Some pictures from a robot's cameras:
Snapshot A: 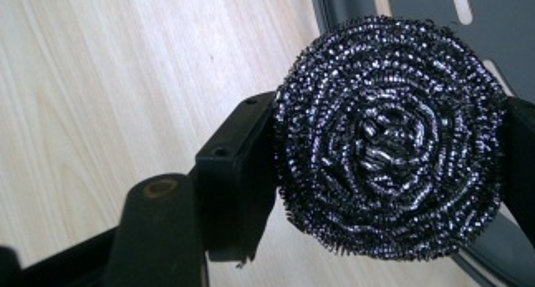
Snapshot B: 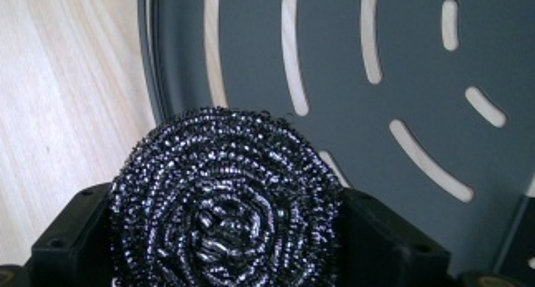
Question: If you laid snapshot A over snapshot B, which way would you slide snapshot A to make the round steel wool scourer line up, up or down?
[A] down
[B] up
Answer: A

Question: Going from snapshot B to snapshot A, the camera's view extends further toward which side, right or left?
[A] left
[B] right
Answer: A

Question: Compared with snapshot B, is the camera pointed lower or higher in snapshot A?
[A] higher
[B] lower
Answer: B

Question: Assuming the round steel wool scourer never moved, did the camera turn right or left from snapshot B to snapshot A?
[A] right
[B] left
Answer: B

